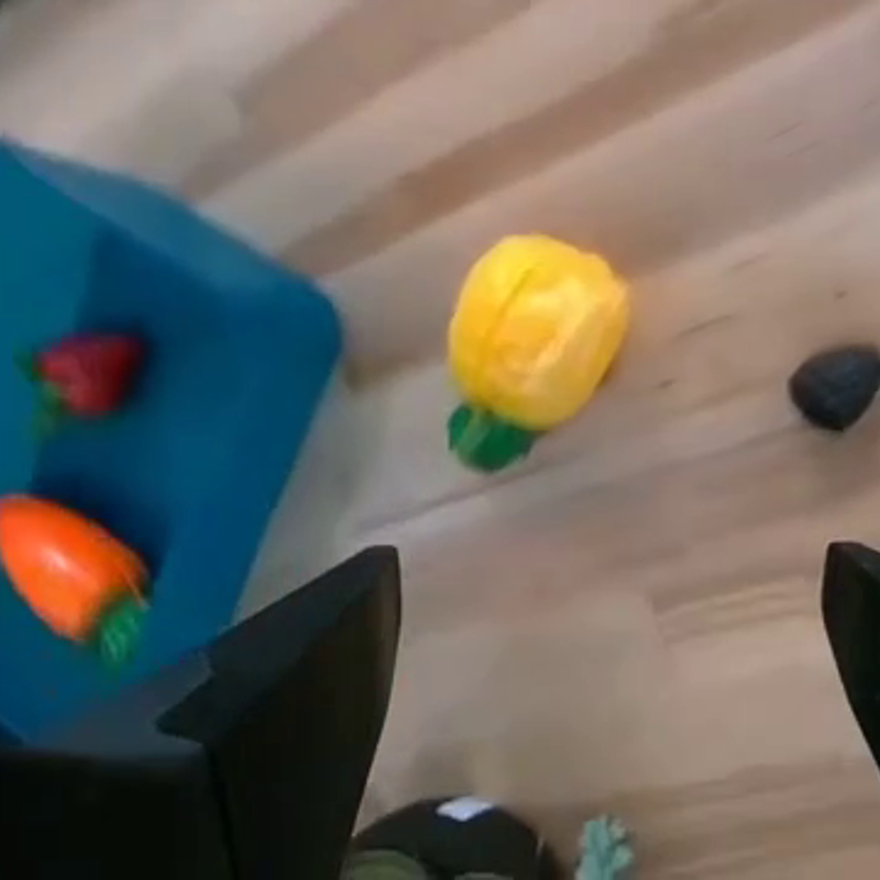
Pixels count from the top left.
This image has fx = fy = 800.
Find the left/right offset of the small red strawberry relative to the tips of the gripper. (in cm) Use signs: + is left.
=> 17.7
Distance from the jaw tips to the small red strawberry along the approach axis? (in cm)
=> 17.8
